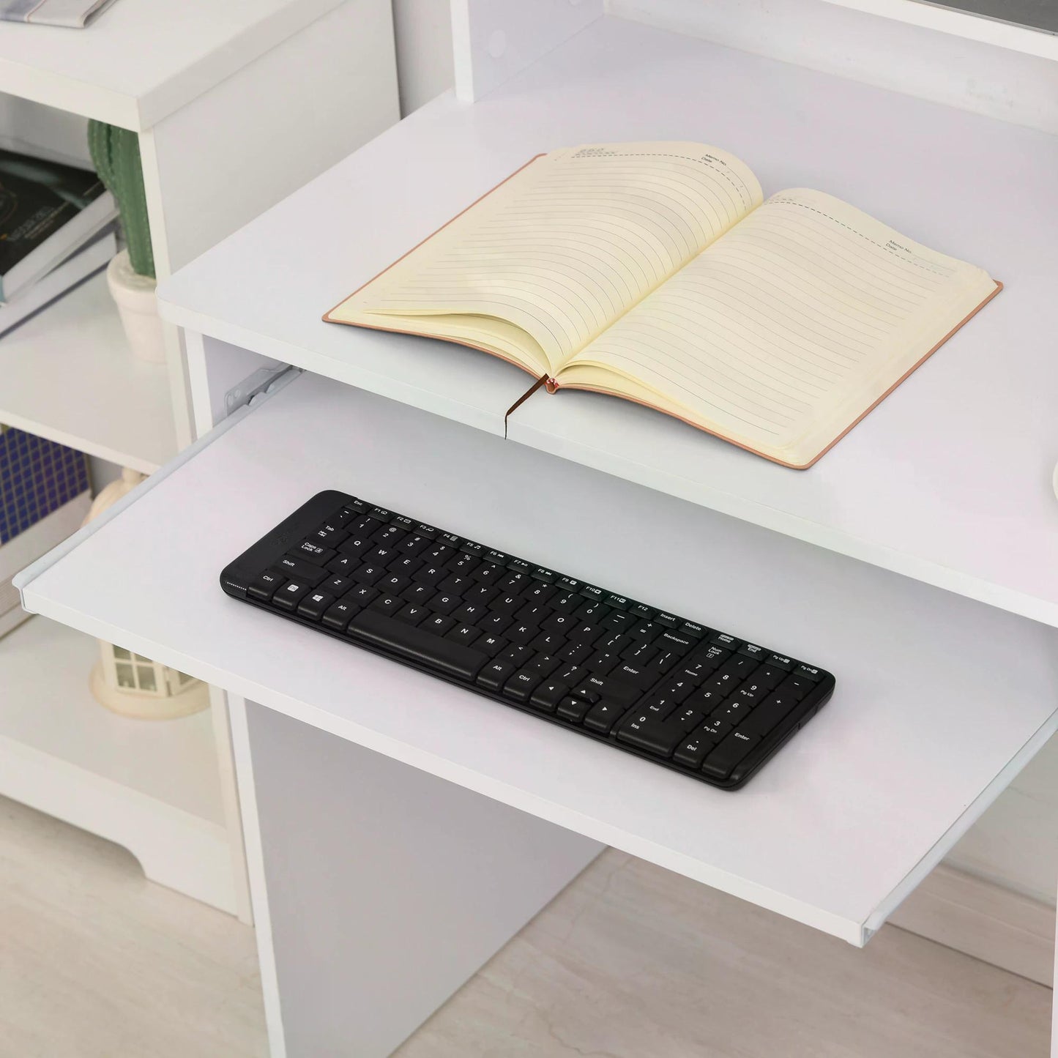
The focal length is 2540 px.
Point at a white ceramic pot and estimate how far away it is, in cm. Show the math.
Location: (137, 309)
Opposite edges: (118, 254), (157, 363)
Size in pixels = √((157 − 118)² + (363 − 254)²) = 116 px
True size ≈ 9.0 cm
Distance = focal length × true size ÷ size in pixels = 2540 × 9.0 ÷ 116 = 197.1 cm
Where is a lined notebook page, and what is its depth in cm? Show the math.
Location: (566, 244)
Opposite edges: (328, 318), (750, 175)
Size in pixels = √((750 − 328)² + (318 − 175)²) = 446 px
True size ≈ 27.3 cm
Distance = focal length × true size ÷ size in pixels = 2540 × 27.3 ÷ 446 = 155.5 cm
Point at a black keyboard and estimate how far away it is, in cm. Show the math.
Location: (534, 636)
Opposite edges: (258, 543), (796, 729)
Size in pixels = √((796 − 258)² + (729 − 543)²) = 569 px
True size ≈ 32.8 cm
Distance = focal length × true size ÷ size in pixels = 2540 × 32.8 ÷ 569 = 146.4 cm
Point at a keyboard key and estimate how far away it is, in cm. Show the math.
Location: (418, 644)
Opposite edges: (351, 620), (480, 668)
Size in pixels = √((480 − 351)² + (668 − 620)²) = 138 px
True size ≈ 7.9 cm
Distance = focal length × true size ÷ size in pixels = 2540 × 7.9 ÷ 138 = 145.4 cm
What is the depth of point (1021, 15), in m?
1.547
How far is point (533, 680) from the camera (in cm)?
143.1
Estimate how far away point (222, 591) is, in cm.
151.2
